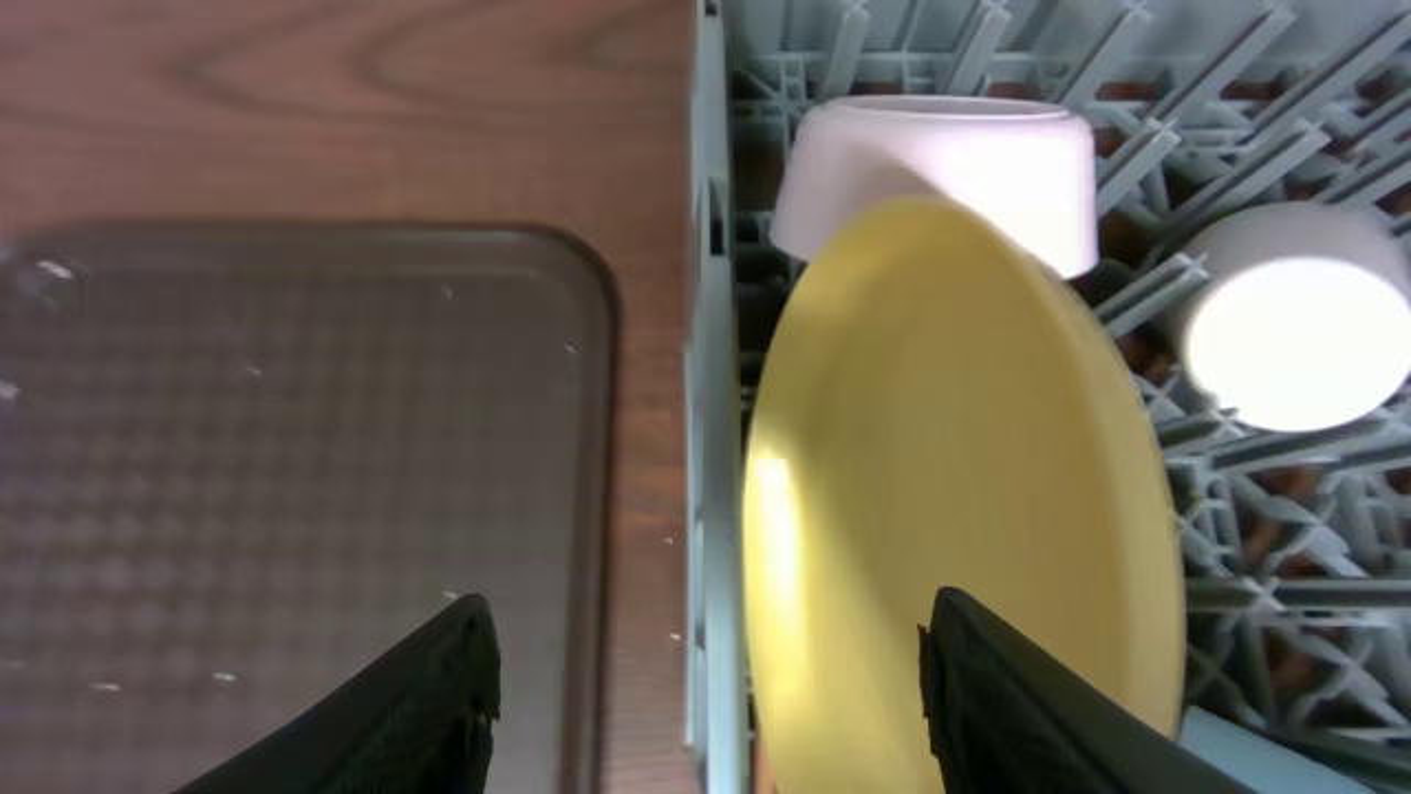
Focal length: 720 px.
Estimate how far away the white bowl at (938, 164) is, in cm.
23.3
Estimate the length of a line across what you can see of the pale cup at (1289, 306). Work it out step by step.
Real size ≈ 7.7 cm
Edge pixels: (1289, 204), (1289, 431)
Size in the image = 431 − 204 = 227 px
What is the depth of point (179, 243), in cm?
33.3
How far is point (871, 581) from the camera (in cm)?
21.5
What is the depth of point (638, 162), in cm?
35.0
